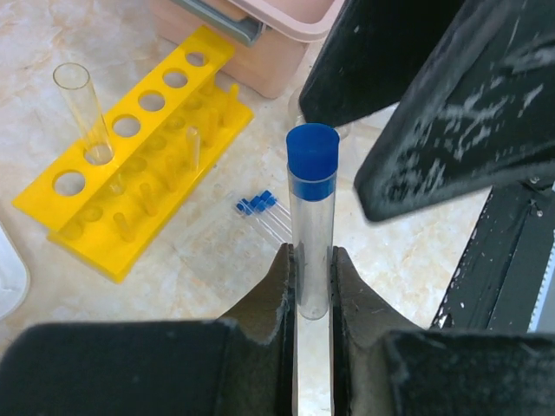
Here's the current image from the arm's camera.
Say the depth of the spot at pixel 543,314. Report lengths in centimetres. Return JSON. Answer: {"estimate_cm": 45.0}
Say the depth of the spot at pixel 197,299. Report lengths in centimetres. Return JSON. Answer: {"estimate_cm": 37.8}
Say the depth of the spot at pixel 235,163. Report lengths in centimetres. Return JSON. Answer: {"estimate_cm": 43.3}
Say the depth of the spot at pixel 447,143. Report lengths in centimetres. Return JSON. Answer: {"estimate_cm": 6.1}
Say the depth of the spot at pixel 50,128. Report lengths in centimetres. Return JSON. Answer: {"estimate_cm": 40.1}
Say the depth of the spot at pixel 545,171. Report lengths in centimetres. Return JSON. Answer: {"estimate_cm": 6.8}
